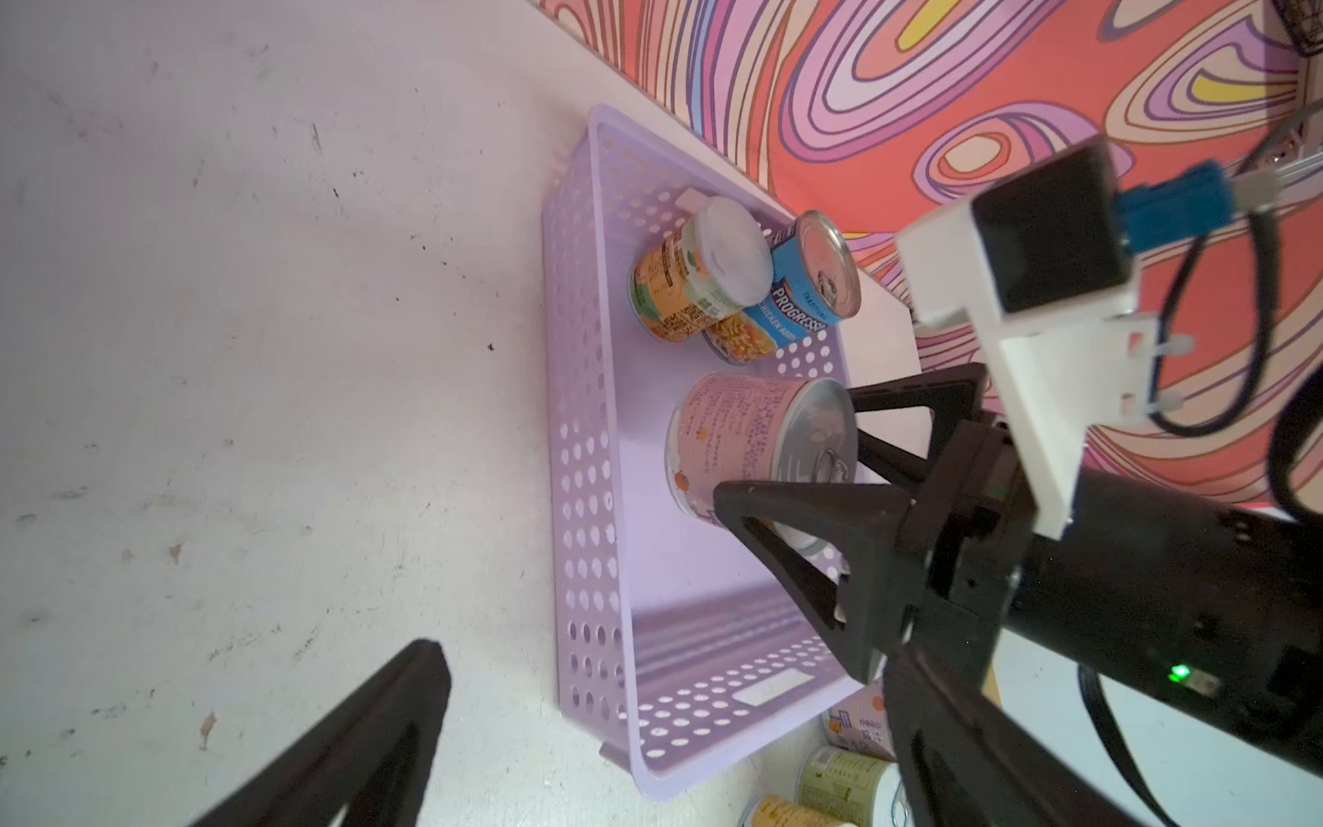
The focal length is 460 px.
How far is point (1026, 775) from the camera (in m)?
0.06
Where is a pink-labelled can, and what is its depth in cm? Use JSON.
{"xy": [769, 429], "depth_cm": 19.5}
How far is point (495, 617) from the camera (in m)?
0.24
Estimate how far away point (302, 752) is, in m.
0.07
